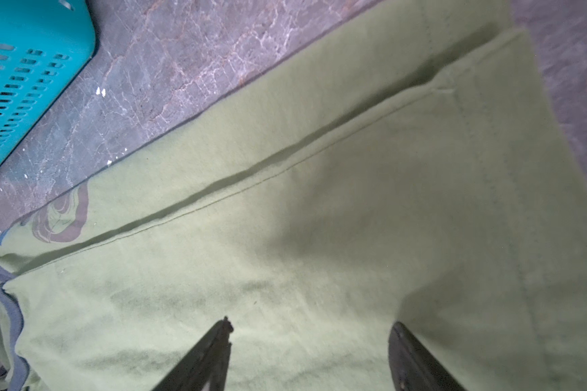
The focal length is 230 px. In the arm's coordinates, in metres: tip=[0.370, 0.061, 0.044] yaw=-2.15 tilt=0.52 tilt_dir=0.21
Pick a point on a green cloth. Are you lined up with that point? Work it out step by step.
Green cloth: pixel (350, 227)
Where the gripper would land: (336, 295)
Error right in the image ≈ 0.008 m
Error up in the image ≈ 0.036 m
Image right, in the arm's axes = (cos(yaw), sin(yaw)) = (cos(-2.15), sin(-2.15)) = (-0.547, -0.837)
Image up, in the arm's axes = (-sin(yaw), cos(yaw)) = (0.837, -0.547)
Move = error right · image right + error up · image up = 0.008 · (-0.547, -0.837) + 0.036 · (0.837, -0.547) = (0.026, -0.026) m
New position = tip + move = (0.370, 0.061) + (0.026, -0.026) = (0.396, 0.035) m
Length of the move = √(0.026² + (-0.026)²) = 0.037 m
Lined up (within 0.02 m)? 0.037 ≥ 0.02, so no
